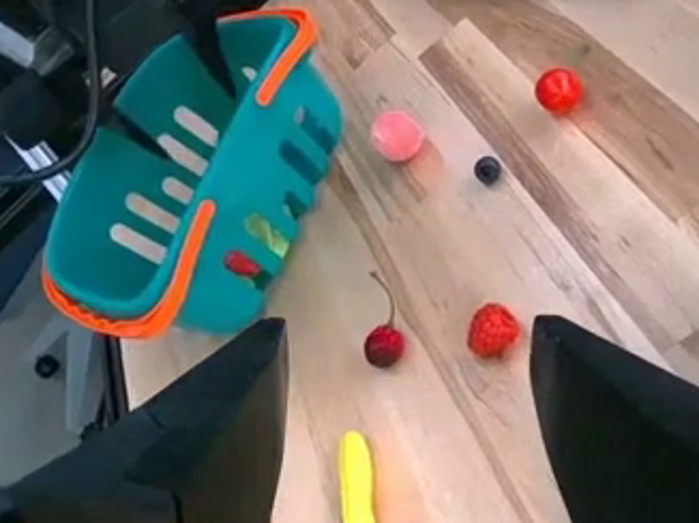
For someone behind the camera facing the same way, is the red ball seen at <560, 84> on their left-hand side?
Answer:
no
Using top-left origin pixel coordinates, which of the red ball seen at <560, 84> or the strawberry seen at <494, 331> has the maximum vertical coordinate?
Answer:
the strawberry
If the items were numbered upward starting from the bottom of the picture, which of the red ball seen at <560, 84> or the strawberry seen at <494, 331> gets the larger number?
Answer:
the red ball
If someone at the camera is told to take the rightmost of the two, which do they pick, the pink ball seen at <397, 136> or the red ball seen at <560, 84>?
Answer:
the red ball
